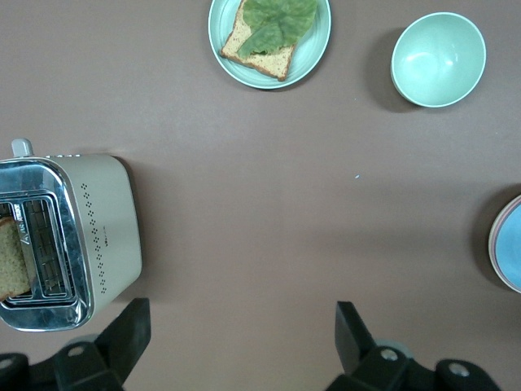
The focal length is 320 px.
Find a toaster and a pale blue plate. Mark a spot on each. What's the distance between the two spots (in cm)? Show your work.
Toaster: pixel (69, 203), depth: about 42.1 cm
Pale blue plate: pixel (312, 46), depth: about 52.1 cm
Offset across the image: about 42.8 cm
Depth offset = 52.1 - 42.1 = 10.0 cm
Distance = sqrt(offset across the image^2 + depth offset^2) = sqrt(42.8^2 + 10.0^2) = 44.0 cm
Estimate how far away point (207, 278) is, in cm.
60.7
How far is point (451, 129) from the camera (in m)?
0.529
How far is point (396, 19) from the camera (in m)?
0.511
